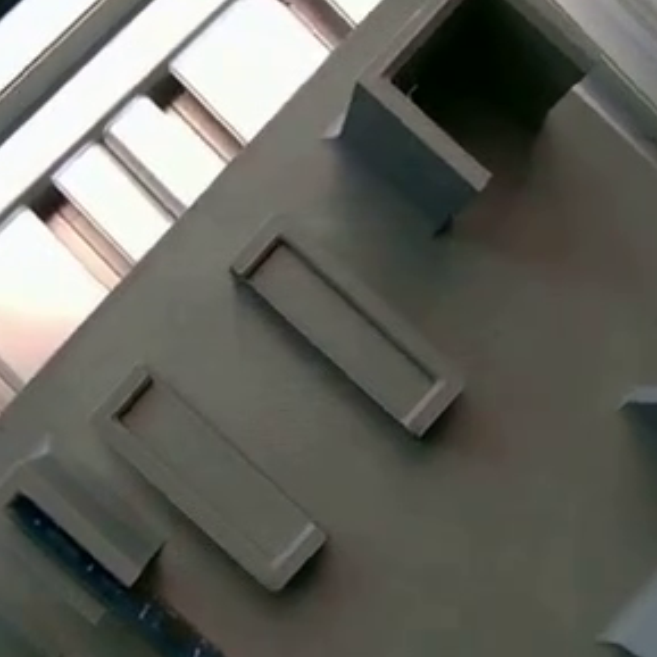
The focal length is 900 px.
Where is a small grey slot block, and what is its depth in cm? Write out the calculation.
Pixel: (285, 267)
Opposite edges: (255, 240), (444, 410)
Span in pixels = sqrt((444 - 255)**2 + (410 - 240)**2) = 254 px
Actual span ~ 5.7 cm
Distance from the camera = focal length * actual span / span in pixels = 900 * 5.7 / 254 = 20.2 cm
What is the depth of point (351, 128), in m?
0.199
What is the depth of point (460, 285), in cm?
21.2
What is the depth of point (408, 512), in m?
0.212
